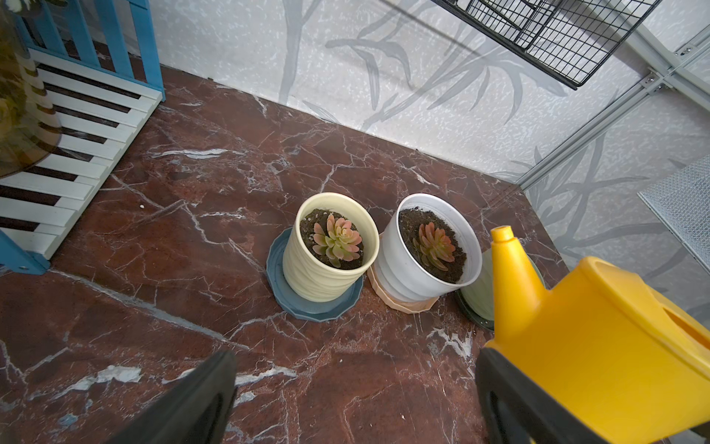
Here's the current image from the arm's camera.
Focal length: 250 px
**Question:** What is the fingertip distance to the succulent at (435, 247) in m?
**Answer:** 0.262 m

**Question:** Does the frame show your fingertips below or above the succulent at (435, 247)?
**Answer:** below

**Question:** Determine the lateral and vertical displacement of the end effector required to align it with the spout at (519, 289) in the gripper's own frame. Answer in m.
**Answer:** right: 0.134 m, then down: 0.049 m

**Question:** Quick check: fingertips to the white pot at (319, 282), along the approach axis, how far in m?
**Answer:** 0.156 m

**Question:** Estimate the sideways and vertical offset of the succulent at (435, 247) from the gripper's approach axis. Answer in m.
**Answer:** right: 0.109 m, then down: 0.092 m

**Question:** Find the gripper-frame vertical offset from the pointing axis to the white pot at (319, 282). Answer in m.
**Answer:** down: 0.095 m

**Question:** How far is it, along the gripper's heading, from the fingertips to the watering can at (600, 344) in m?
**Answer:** 0.041 m

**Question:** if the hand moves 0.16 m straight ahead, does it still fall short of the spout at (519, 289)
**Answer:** no

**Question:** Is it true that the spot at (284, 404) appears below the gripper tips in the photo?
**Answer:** yes

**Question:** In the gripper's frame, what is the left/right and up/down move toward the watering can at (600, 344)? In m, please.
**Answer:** right: 0.151 m, then down: 0.044 m

